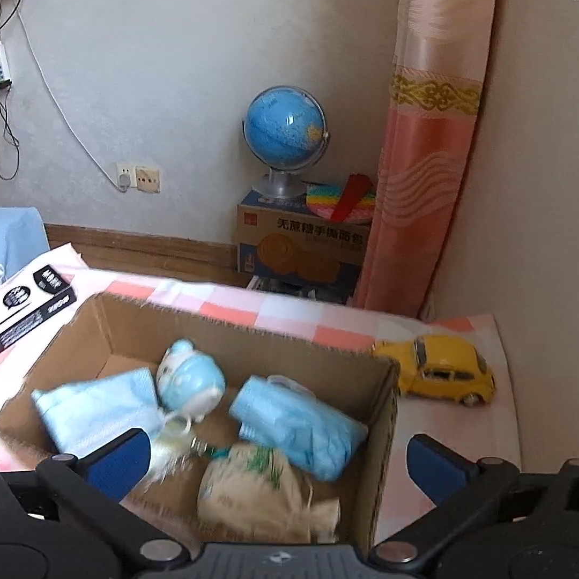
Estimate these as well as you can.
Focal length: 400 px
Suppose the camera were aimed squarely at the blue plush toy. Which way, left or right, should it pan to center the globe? right
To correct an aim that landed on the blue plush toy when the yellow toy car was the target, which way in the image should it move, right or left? right
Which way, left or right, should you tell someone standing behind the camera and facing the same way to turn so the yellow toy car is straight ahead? right
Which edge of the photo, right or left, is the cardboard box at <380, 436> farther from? left
